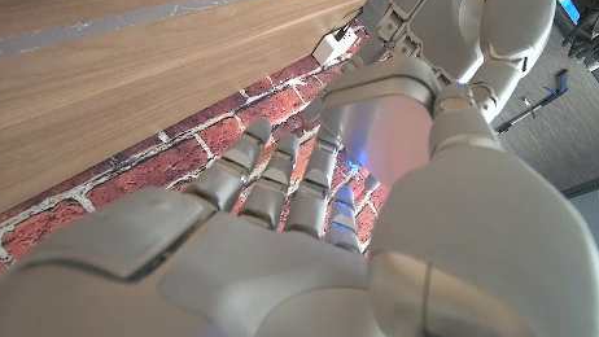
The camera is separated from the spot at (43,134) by 14 inches.
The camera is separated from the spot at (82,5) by 11 inches.
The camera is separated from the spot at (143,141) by 21 inches.
